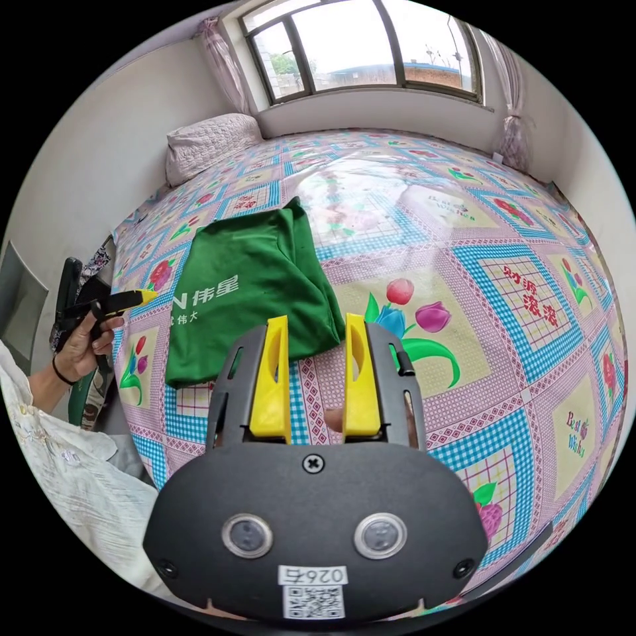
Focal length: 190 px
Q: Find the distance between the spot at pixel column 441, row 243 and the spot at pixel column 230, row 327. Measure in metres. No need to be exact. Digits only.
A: 0.47
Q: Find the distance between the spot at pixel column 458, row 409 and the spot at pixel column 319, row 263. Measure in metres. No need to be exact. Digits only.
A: 0.36
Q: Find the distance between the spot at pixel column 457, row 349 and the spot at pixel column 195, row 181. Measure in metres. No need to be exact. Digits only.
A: 2.20
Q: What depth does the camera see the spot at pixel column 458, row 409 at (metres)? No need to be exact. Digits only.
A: 0.20
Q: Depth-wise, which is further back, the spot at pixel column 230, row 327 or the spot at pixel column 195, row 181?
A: spot at pixel column 195, row 181
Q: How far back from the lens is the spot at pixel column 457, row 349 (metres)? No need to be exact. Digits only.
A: 0.24
